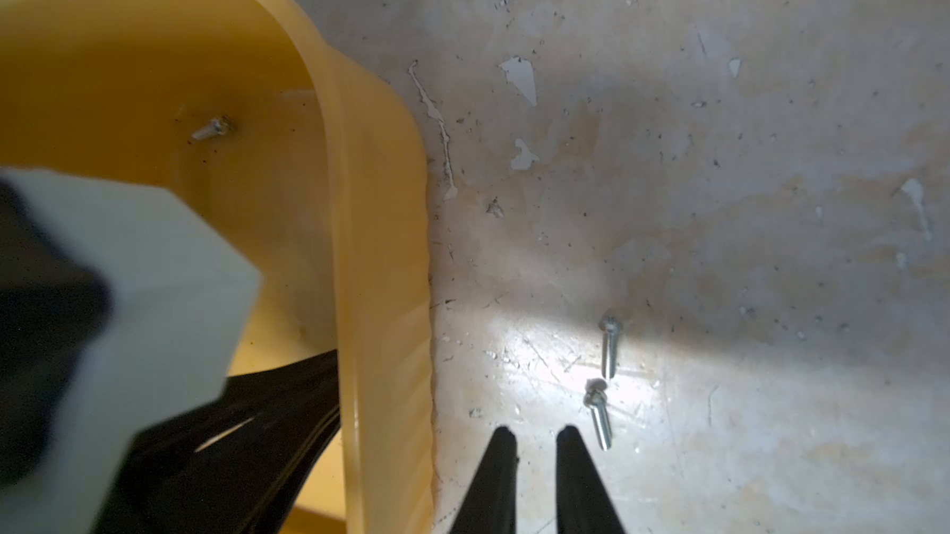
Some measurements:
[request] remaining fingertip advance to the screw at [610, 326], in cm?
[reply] About 5.2 cm.
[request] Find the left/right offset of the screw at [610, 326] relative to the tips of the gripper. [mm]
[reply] Right 37 mm.
